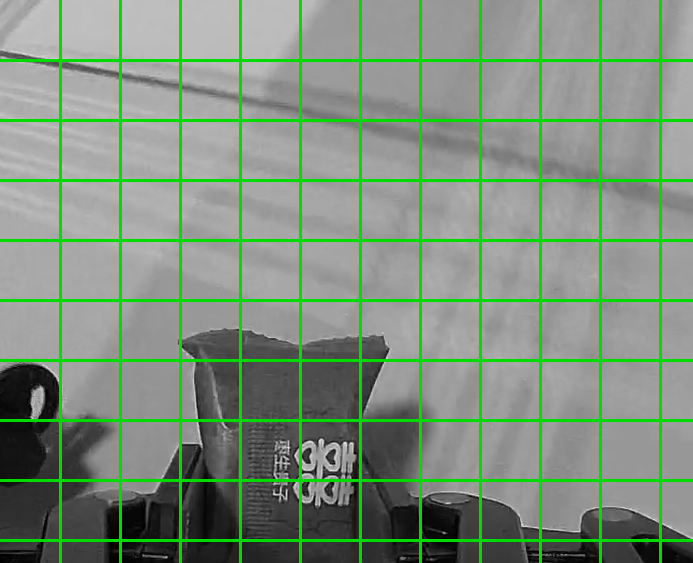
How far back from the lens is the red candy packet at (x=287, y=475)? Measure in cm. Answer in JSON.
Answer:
{"answer_cm": 13.6}
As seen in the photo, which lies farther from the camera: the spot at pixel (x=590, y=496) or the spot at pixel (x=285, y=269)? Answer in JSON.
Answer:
{"answer": "spot at pixel (x=285, y=269)"}
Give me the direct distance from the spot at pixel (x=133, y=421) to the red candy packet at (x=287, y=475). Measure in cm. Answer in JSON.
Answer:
{"answer_cm": 7.7}
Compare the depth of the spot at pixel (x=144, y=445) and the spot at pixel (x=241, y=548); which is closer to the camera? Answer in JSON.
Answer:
{"answer": "spot at pixel (x=241, y=548)"}
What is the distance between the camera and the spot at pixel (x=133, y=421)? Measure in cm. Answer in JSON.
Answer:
{"answer_cm": 19.7}
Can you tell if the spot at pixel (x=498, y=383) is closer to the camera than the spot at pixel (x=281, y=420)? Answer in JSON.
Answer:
{"answer": false}
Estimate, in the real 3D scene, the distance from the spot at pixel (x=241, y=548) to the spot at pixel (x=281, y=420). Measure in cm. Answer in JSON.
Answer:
{"answer_cm": 2.6}
